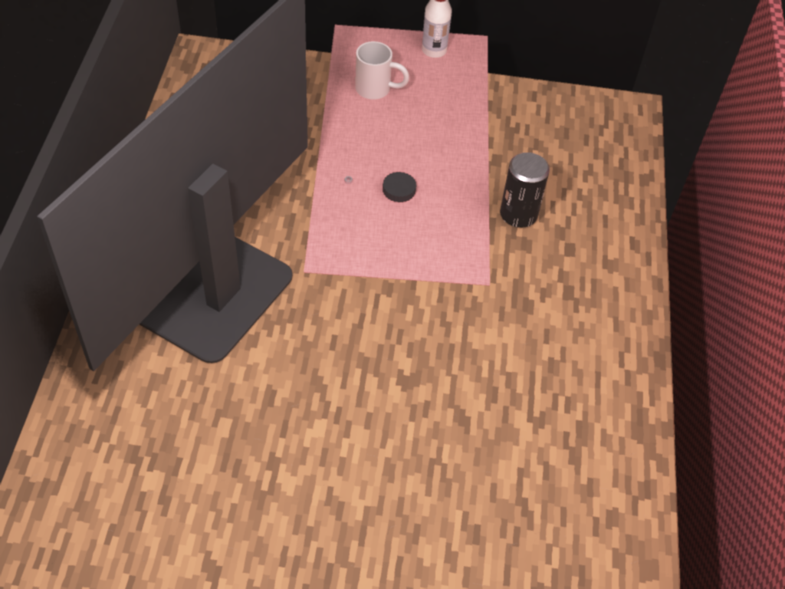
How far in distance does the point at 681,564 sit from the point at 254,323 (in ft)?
2.813

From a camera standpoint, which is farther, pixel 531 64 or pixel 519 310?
pixel 531 64

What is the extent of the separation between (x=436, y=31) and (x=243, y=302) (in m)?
0.685

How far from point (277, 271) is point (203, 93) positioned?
1.328ft

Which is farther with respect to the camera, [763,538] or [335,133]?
[335,133]

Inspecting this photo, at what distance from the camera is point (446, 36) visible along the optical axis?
1.966m

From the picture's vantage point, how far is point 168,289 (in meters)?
1.479

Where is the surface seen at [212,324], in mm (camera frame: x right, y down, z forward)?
(-277, 47, 1588)

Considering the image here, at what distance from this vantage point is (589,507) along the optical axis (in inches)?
57.04

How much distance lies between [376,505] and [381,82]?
2.690ft

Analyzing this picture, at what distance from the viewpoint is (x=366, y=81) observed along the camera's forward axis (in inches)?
74.26

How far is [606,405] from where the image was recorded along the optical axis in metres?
1.550

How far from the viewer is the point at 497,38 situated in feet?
7.557

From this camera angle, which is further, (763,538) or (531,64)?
(531,64)

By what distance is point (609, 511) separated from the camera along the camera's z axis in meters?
1.447

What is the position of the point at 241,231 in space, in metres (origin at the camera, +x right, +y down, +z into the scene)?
(-0.251, -0.104, 1.714)

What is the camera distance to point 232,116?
4.635ft
